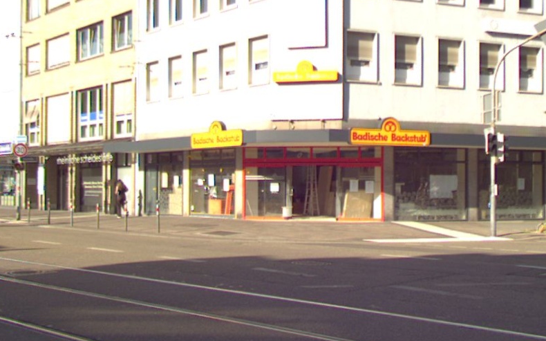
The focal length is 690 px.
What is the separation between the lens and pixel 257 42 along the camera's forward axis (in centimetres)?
2566

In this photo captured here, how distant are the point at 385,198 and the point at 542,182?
6.96m

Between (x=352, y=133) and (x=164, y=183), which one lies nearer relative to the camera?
(x=352, y=133)

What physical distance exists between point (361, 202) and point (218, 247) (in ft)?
30.0

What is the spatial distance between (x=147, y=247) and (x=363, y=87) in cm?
1082

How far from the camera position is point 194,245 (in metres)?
17.7

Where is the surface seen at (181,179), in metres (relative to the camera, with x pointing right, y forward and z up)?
(-4.04, 30.75, -0.40)

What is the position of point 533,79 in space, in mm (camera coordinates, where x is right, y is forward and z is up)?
(10276, 26888, 3505)

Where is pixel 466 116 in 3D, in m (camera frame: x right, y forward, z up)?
(7.26, 25.63, 1.97)

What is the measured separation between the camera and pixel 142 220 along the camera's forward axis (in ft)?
95.8

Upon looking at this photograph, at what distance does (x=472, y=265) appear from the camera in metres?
12.6

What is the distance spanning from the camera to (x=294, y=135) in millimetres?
22328

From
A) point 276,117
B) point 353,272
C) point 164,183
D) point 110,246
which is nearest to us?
point 353,272

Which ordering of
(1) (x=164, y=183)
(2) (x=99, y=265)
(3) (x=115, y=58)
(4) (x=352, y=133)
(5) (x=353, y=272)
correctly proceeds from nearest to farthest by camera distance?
(5) (x=353, y=272)
(2) (x=99, y=265)
(4) (x=352, y=133)
(1) (x=164, y=183)
(3) (x=115, y=58)

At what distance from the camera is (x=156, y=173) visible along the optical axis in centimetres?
3043

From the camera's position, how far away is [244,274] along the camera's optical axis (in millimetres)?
11418

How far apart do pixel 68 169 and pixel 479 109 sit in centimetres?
2169

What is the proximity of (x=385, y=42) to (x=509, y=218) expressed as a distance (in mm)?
8458

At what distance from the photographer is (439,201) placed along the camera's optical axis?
25.3 metres

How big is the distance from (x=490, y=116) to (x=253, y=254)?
998 centimetres

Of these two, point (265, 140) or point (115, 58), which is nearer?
point (265, 140)

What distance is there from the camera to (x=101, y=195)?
34.0 meters

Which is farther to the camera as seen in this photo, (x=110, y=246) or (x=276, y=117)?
(x=276, y=117)
